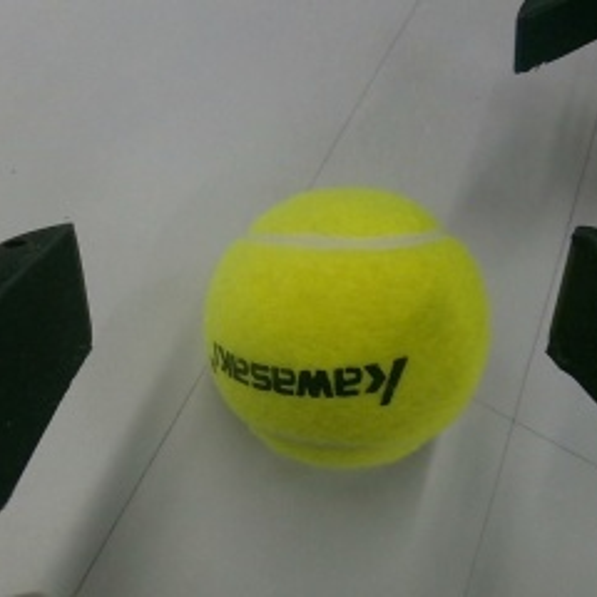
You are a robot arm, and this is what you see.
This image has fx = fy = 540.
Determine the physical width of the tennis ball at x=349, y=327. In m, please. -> roughly 0.06 metres
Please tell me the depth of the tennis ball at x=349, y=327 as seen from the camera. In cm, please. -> Estimated at 10 centimetres.
